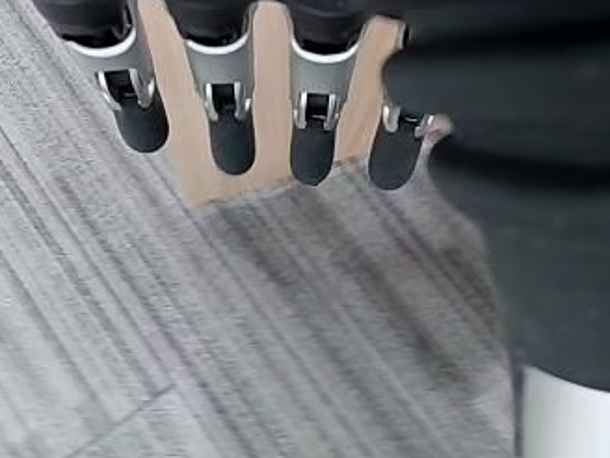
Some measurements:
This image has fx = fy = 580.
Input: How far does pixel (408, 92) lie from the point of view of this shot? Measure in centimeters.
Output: 7.0 cm.
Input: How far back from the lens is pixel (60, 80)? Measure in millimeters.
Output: 674 mm.
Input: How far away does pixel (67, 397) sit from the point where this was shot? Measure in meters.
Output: 0.546 m.
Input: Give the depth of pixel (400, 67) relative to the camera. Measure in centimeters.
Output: 7.0 cm.
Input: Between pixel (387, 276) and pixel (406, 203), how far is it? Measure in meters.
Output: 0.083 m.
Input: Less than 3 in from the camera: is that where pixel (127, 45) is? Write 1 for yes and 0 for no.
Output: 0
